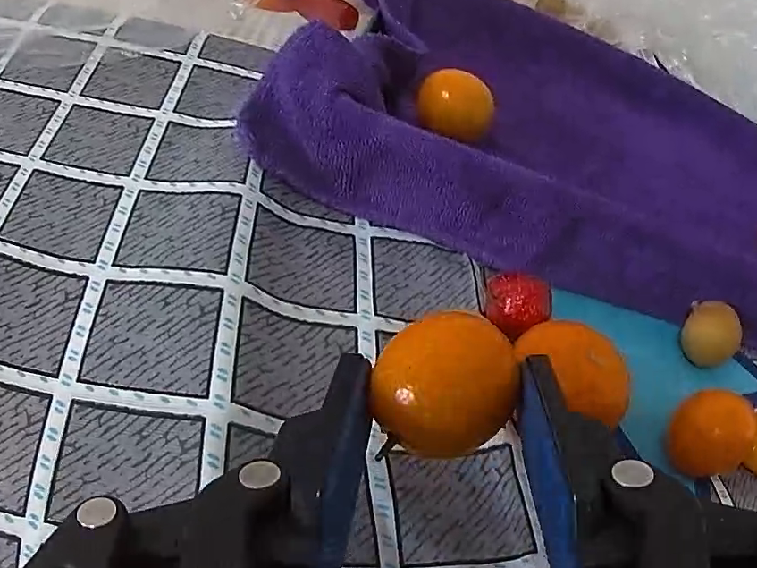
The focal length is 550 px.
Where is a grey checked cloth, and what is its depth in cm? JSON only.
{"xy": [4, 281], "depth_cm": 12.1}
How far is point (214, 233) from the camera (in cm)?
16.0
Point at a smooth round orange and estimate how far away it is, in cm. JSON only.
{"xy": [442, 383], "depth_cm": 10.3}
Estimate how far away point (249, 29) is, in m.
0.277
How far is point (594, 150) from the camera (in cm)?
29.9
